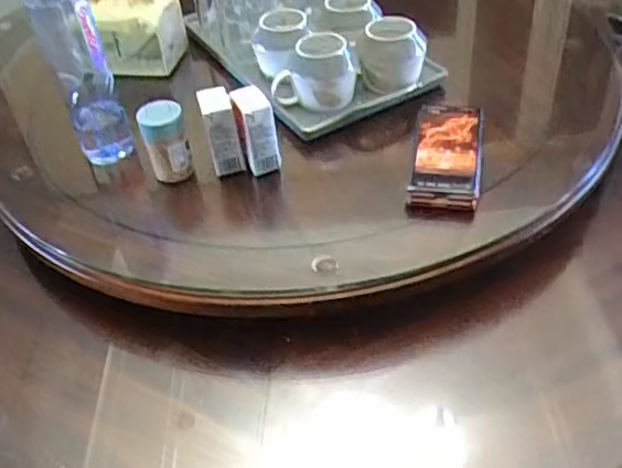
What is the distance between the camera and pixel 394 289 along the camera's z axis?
0.66m

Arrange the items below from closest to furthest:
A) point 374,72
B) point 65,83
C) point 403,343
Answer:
point 403,343 < point 65,83 < point 374,72

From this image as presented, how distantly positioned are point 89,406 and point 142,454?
8.6cm

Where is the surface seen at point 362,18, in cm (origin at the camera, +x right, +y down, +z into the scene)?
(6.8, -28.4, 87.4)

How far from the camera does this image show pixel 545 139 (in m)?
0.82

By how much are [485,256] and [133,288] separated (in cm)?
35.9

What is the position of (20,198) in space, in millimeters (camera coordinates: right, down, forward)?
(-336, -41, 767)

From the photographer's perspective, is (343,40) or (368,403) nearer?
(368,403)

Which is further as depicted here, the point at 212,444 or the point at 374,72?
the point at 374,72

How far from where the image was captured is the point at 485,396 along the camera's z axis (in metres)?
0.65

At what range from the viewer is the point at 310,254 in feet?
2.21

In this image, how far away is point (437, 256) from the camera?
0.66m

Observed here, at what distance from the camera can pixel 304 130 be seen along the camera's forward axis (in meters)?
0.82

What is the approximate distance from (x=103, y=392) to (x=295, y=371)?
192 millimetres

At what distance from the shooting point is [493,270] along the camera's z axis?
70.1 cm

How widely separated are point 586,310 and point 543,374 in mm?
92

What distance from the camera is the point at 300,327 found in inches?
27.81

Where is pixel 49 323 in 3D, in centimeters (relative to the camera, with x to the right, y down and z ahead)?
(-30.4, 10.4, 77.1)

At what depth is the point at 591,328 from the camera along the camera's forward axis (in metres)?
0.69

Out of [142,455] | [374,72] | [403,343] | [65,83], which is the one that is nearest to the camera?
[142,455]

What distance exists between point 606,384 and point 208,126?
49.0 centimetres

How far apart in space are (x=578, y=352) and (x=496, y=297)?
10.0cm

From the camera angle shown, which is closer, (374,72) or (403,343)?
(403,343)
